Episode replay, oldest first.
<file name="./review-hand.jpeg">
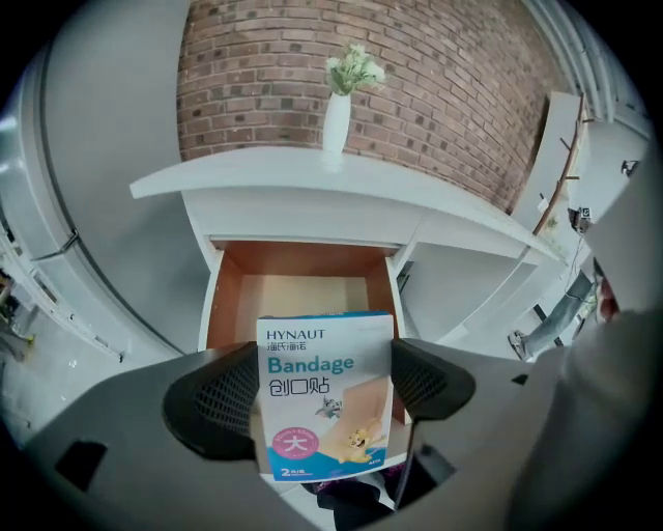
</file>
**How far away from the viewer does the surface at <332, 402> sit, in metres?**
Close to 0.074 m.

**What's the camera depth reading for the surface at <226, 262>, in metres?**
The surface at <226, 262> sits about 0.243 m away.

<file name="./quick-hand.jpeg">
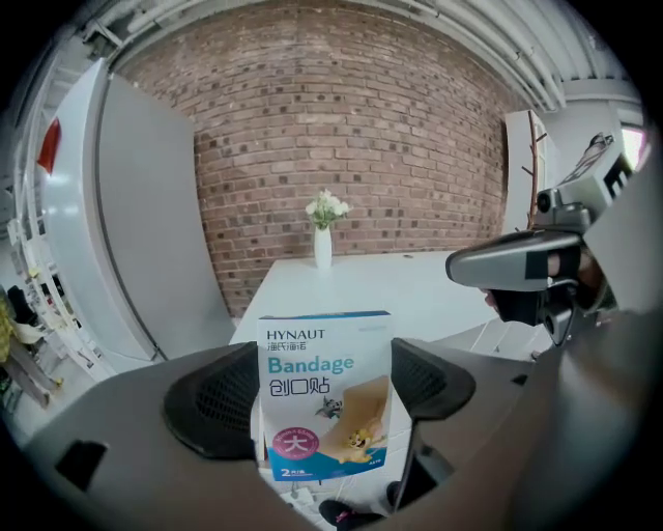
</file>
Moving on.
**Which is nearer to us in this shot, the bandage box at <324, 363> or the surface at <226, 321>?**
the bandage box at <324, 363>

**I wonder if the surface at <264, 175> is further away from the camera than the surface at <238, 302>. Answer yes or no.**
no

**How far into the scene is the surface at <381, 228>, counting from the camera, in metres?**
The surface at <381, 228> sits about 0.848 m away.

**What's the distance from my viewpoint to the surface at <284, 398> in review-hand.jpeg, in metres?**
The depth is 0.073 m.

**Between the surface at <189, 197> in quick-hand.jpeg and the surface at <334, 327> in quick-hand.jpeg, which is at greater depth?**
The surface at <189, 197> in quick-hand.jpeg is more distant.

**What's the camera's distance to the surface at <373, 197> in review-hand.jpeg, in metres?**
Around 0.167 m.

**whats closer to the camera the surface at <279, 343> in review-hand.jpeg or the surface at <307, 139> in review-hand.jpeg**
The surface at <279, 343> in review-hand.jpeg is nearer the lens.

